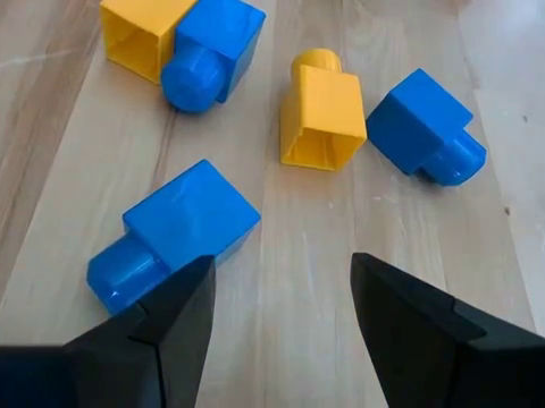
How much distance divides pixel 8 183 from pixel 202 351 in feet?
0.367

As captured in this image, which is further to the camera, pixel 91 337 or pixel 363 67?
pixel 363 67

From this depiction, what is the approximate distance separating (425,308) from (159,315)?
0.051 m

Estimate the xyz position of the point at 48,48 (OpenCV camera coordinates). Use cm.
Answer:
(-11.1, -7.7, 17.5)

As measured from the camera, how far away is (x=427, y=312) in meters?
0.072

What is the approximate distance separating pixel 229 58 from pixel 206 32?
0.054ft

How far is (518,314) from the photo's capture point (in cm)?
18.7

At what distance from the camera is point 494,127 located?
247mm

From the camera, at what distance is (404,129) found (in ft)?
0.623

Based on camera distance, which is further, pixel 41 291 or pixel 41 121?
pixel 41 121

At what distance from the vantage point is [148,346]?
0.058 metres

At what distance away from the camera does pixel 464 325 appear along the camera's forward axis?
0.223 ft

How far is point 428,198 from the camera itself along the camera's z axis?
20.3cm

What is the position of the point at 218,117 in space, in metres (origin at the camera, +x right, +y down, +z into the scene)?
(-0.028, -0.044, 0.187)

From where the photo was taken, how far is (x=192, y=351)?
3.25 inches

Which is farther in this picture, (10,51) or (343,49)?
(343,49)

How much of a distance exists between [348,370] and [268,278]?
48 mm

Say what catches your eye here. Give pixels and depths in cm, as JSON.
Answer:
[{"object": "blue block", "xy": [178, 227], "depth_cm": 12.4}]
